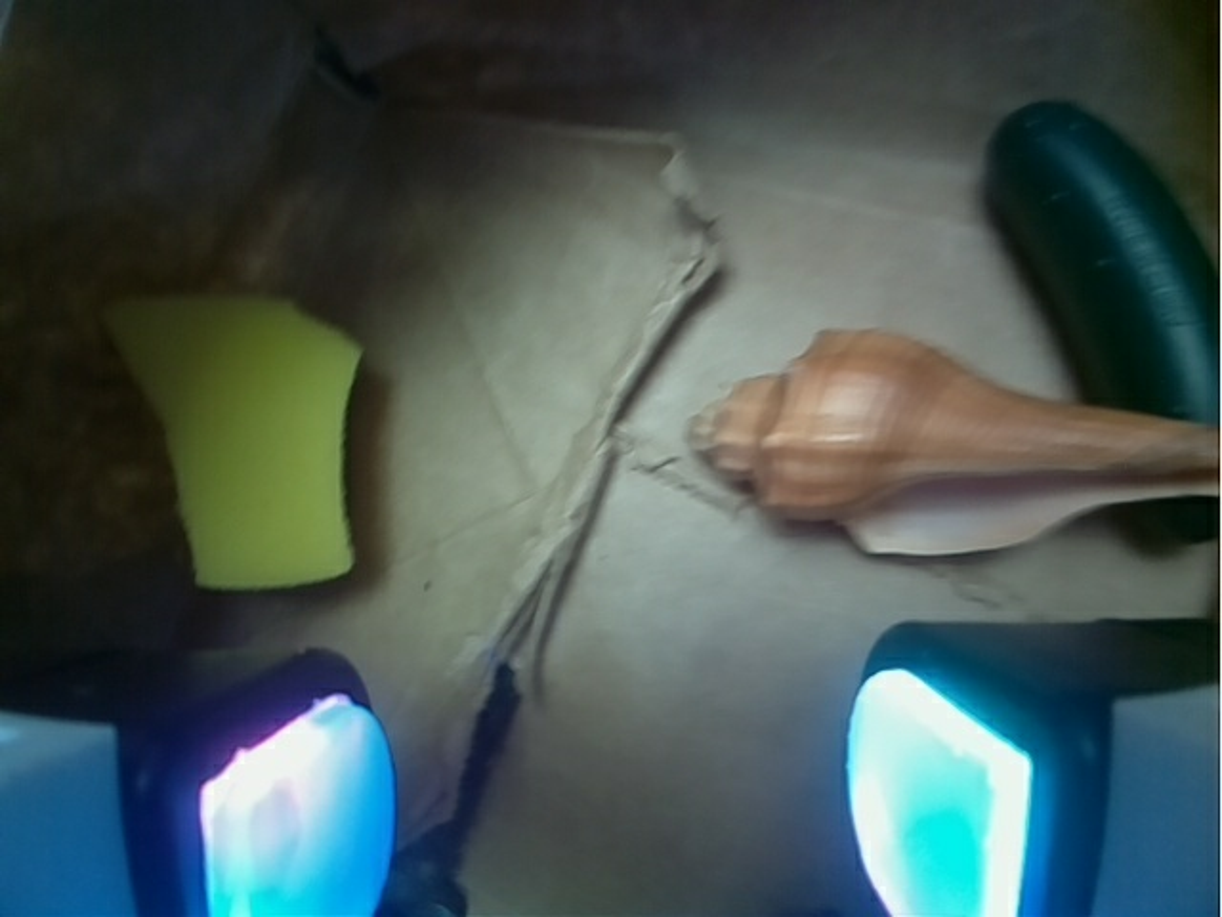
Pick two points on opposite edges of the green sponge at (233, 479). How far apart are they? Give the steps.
Physical span: about 5.4 cm
Endpoints: (233, 297), (233, 589)
Span in pixels = 589 - 297 = 292 px
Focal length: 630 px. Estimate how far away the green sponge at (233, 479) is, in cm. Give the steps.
Depth = focal length * physical span / span in pixels = 630 * 5.4 / 292 = 11.7 cm
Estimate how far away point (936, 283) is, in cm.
11.3
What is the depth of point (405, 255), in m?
0.140
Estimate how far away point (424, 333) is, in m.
0.136
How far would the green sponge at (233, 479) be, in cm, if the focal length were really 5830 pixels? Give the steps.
Depth = focal length * physical span / span in pixels = 5830 * 5.4 / 292 = 107.8 cm
